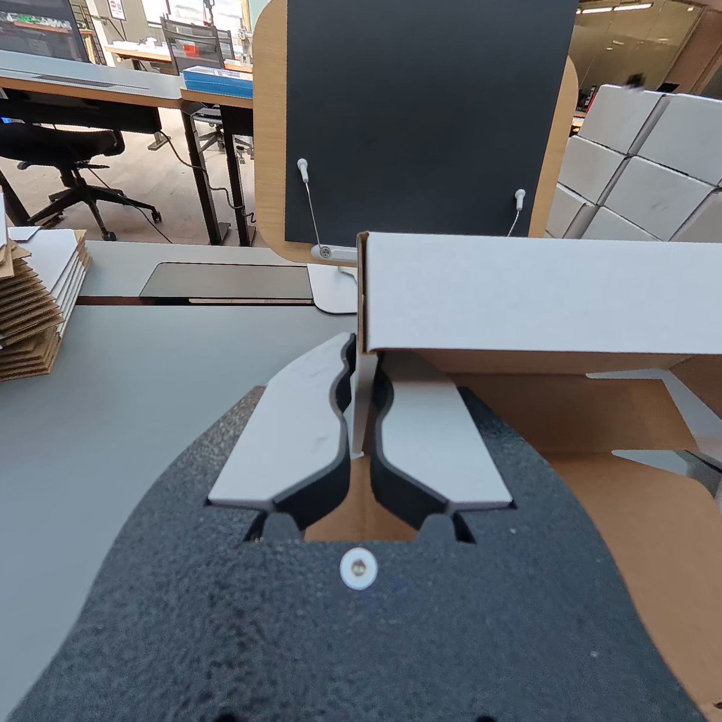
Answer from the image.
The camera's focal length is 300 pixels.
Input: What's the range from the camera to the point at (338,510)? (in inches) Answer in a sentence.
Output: Its depth is about 6.0 in.
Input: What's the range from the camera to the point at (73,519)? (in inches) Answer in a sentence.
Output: Its depth is about 8.6 in.
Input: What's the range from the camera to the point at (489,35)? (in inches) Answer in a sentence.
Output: Its depth is about 12.0 in.
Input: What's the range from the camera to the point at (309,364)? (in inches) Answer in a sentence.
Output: Its depth is about 4.1 in.
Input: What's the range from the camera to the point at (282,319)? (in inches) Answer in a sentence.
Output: Its depth is about 16.0 in.
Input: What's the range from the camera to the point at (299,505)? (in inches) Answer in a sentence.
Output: Its depth is about 2.6 in.
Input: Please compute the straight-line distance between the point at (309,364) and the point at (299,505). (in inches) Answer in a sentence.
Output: It comes to 1.9 in.
